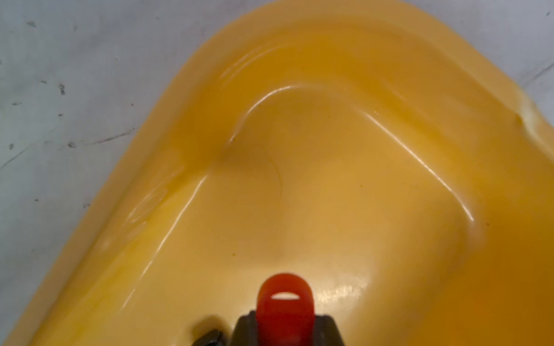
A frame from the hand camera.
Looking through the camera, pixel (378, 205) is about 144 millimetres away.
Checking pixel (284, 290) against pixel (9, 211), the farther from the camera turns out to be pixel (9, 211).
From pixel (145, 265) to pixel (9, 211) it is 62 millimetres.
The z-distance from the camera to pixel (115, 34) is 127 millimetres.
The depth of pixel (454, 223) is 147 millimetres.
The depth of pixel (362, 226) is 146 millimetres.
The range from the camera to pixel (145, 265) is 146 millimetres.
